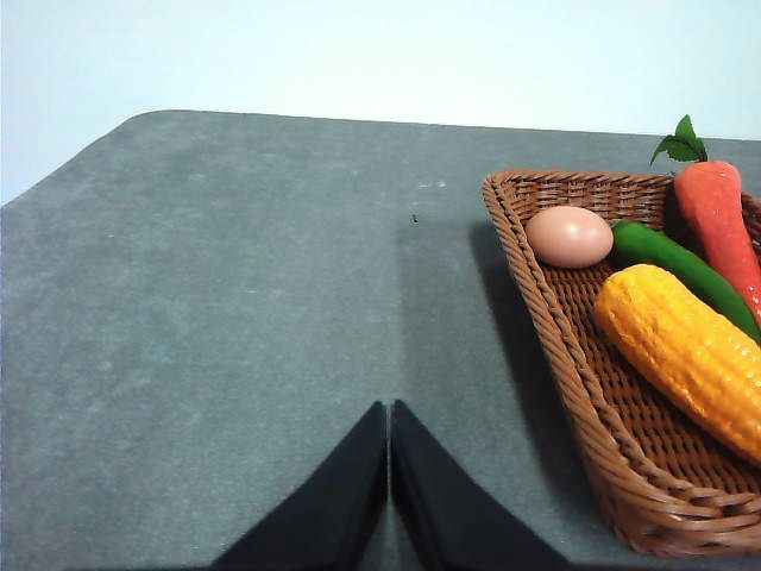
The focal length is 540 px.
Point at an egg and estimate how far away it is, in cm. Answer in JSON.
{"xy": [570, 237], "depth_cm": 37.6}
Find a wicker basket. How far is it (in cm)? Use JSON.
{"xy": [560, 356], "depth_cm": 23.1}
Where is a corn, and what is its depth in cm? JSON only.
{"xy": [691, 353], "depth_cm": 25.8}
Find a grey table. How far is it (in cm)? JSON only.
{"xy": [215, 333], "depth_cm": 33.3}
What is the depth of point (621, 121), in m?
0.73
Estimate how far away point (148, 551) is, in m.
0.22
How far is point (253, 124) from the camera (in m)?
0.68
